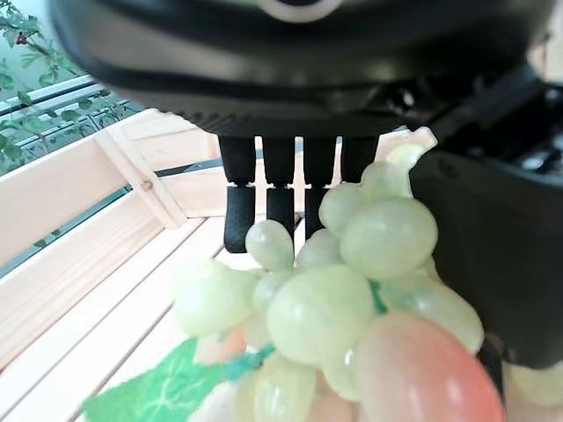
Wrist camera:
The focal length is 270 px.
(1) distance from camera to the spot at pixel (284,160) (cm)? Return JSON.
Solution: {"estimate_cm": 12.1}
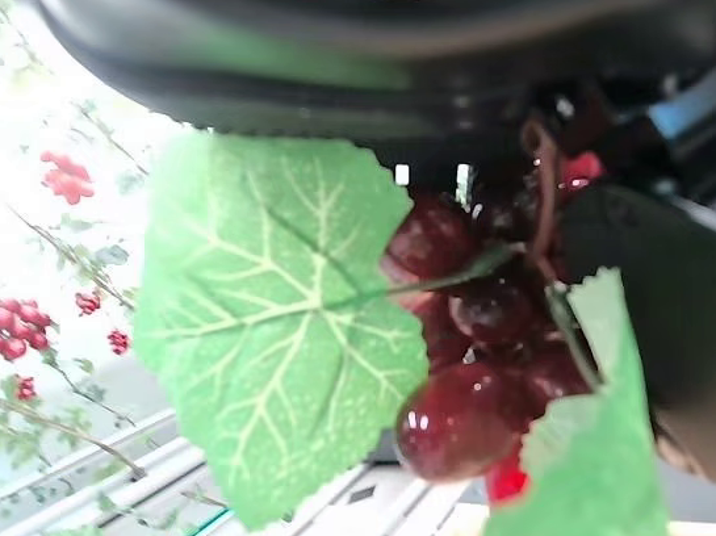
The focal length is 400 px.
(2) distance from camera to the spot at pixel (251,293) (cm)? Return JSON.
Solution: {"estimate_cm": 7.6}
